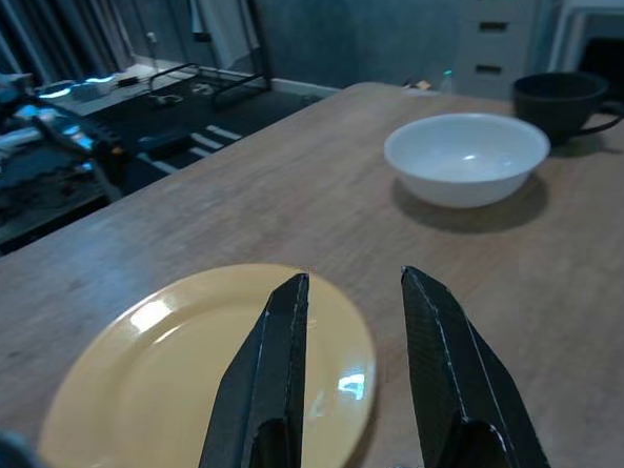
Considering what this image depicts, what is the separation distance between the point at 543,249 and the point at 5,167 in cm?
162.1

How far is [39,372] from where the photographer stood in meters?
0.311

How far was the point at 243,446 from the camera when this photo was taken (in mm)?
61

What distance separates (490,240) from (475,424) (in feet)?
1.038

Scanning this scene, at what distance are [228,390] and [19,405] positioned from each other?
297 mm

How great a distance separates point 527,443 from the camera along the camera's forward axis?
6.1cm

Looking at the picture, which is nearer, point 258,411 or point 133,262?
point 258,411

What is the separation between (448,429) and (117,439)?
240 mm

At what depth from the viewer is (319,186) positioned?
0.477m

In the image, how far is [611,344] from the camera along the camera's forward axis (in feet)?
0.855

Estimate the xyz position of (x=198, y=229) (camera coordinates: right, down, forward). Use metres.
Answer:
(-0.116, -0.005, 0.441)

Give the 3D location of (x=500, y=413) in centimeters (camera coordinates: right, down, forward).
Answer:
(2.8, 2.7, 6.4)

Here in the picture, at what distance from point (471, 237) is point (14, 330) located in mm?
387

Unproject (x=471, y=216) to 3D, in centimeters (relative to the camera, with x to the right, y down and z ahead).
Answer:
(14.5, -1.6, 38.5)

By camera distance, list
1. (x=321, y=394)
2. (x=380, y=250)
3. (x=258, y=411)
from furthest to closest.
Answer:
1. (x=380, y=250)
2. (x=321, y=394)
3. (x=258, y=411)

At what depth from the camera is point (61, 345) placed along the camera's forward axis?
1.079 feet

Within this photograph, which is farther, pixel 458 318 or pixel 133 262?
pixel 133 262

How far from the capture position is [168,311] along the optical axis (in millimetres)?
325

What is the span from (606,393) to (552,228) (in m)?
0.153

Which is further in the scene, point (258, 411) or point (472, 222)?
point (472, 222)

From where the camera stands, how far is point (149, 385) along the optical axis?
0.275 metres

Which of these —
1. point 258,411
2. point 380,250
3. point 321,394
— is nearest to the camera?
point 258,411

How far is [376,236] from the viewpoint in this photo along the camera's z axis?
1.267ft
